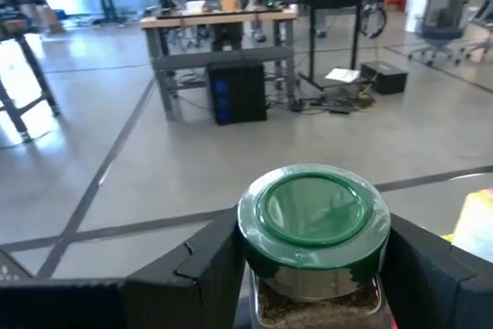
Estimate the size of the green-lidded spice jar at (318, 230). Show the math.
Actual size ≈ 4.2 cm
Edge pixels: (245, 240), (389, 221)
Size in pixels = sqrt((389 - 245)^2 + (240 - 221)^2) = 145 px
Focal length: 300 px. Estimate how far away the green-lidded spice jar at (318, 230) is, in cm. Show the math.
Depth = focal length * actual size / size in pixels = 300 * 4.2 / 145 = 8.7 cm
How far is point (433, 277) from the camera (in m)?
0.066
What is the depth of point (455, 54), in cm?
414.6
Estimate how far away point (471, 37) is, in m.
4.598
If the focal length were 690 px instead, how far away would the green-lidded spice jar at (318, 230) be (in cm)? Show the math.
Depth = focal length * actual size / size in pixels = 690 * 4.2 / 145 = 20.0 cm
